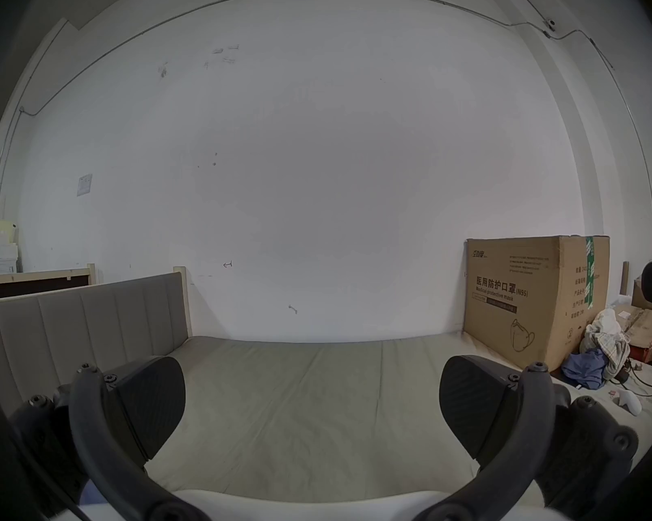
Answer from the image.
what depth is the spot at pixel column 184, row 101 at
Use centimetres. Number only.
104.0
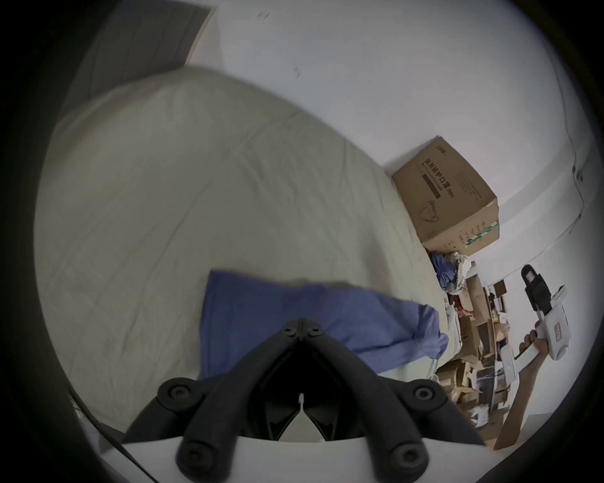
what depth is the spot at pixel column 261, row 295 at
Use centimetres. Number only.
21.6
